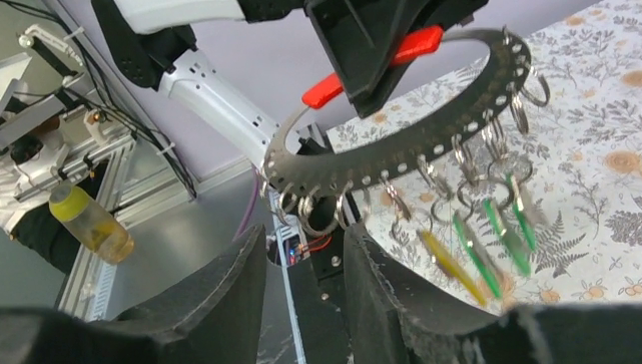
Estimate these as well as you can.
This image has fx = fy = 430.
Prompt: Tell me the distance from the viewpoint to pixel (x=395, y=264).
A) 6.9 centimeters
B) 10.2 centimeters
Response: B

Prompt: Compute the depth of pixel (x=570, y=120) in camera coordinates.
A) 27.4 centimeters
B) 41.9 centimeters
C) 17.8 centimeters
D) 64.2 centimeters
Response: D

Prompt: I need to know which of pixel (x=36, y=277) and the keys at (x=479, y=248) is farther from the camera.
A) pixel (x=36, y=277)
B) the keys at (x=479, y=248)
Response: A

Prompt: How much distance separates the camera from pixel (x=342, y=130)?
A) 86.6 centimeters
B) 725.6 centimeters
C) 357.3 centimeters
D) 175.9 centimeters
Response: A

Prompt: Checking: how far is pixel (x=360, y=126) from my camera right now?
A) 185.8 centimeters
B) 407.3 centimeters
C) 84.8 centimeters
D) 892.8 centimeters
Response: C

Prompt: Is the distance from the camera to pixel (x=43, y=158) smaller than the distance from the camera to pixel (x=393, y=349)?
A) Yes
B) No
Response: B

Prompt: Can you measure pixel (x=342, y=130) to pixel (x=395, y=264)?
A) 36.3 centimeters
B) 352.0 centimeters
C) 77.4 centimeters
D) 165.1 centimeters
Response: C

